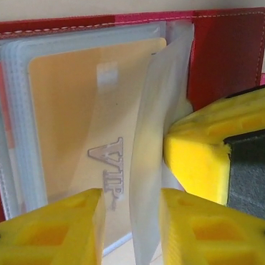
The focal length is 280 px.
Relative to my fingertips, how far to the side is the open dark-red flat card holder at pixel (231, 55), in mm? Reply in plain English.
To line the gripper up with the open dark-red flat card holder at pixel (231, 55), it needs to move 53 mm to the right.
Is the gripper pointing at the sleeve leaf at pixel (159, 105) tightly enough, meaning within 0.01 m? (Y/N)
N.
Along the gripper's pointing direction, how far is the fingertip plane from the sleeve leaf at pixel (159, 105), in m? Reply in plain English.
The forward offset of the sleeve leaf at pixel (159, 105) from the gripper's fingertips along the gripper's axis is 0.035 m.
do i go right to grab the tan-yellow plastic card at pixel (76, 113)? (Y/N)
N.
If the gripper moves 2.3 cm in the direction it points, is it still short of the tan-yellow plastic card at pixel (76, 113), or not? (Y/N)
N.
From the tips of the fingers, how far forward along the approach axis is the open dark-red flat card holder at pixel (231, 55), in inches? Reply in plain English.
In the gripper's forward direction, the gap from the tips to the open dark-red flat card holder at pixel (231, 55) measures 2.9 in.
